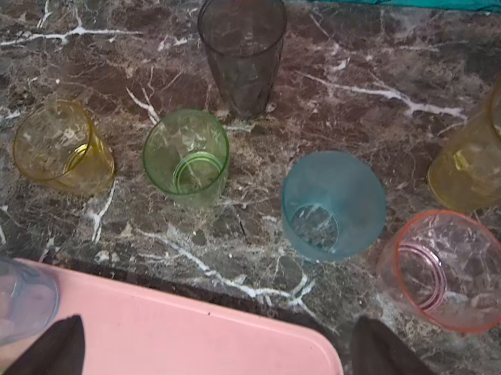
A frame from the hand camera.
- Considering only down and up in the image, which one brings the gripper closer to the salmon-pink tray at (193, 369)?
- down
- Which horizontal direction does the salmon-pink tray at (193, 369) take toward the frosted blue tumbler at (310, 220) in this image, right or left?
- right
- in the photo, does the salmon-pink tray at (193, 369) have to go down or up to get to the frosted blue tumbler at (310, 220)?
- up
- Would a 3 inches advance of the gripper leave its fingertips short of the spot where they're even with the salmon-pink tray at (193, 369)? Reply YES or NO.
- YES
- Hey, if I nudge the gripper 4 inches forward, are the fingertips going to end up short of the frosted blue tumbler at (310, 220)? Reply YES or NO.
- YES
